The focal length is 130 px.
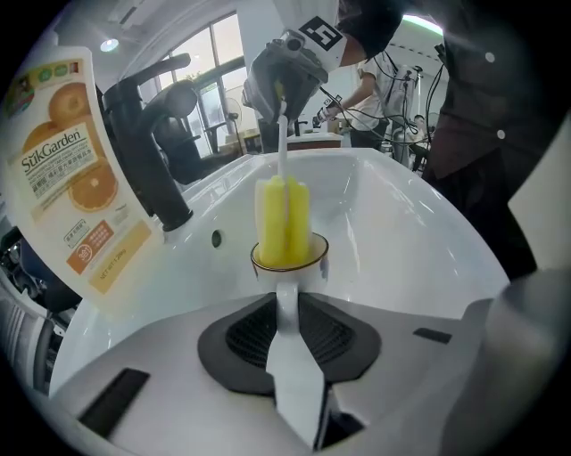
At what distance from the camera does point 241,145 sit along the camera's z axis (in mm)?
2881

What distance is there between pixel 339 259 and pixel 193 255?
232 mm

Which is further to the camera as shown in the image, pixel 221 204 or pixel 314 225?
pixel 314 225

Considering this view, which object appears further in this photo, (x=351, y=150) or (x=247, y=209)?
(x=351, y=150)

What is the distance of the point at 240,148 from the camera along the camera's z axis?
9.327ft

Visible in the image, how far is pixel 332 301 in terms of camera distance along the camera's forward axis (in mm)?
83

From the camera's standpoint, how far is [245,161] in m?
0.357

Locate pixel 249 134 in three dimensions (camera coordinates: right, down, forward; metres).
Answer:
(-0.964, -2.369, 2.924)

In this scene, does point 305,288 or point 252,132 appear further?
point 252,132

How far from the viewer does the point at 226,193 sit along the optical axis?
0.658 ft

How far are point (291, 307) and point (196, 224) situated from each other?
140 mm

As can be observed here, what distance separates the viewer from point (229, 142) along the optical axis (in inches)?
116.29

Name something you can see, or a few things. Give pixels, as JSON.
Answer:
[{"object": "orange label", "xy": [71, 178]}]

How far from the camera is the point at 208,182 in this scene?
0.823ft

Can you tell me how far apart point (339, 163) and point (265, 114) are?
0.765 feet

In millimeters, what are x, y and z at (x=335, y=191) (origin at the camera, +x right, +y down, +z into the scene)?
(128, -100, 339)

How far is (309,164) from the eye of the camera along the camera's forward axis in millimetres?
327

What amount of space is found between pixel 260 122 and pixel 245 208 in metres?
2.965
